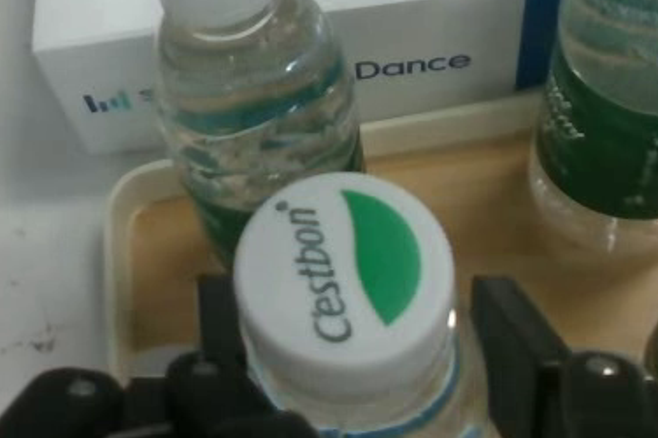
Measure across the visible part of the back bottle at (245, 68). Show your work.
Real size: about 5.6 cm
Opposite edges: (155, 108), (333, 29)
Size in pixels = sqrt((333 - 155)^2 + (108 - 29)^2) = 195 px
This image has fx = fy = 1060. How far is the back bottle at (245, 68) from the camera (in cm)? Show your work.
Distance from the camera = focal length * real size / size in pixels = 1060 * 5.6 / 195 = 30.4 cm
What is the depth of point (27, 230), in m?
0.446
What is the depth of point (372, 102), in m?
0.422
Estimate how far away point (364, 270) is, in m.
0.161
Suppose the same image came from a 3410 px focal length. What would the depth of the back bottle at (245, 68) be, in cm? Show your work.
Distance from the camera = focal length * real size / size in pixels = 3410 * 5.6 / 195 = 97.9 cm
